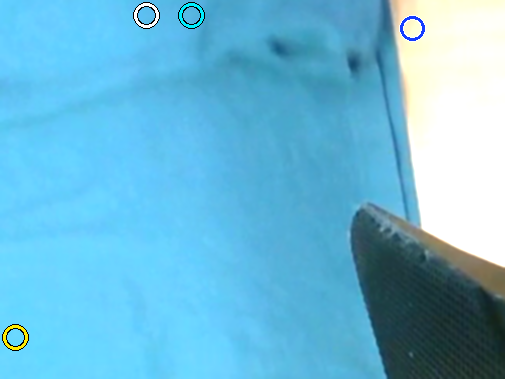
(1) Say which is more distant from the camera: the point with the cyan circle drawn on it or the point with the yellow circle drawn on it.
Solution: The point with the yellow circle drawn on it.
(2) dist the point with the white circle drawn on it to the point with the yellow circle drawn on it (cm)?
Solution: 24.8 centimetres.
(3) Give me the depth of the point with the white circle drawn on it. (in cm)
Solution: 36.3 centimetres.
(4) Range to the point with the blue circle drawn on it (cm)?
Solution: 33.6 centimetres.
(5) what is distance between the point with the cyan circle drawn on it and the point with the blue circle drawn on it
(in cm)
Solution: 12.6 centimetres.
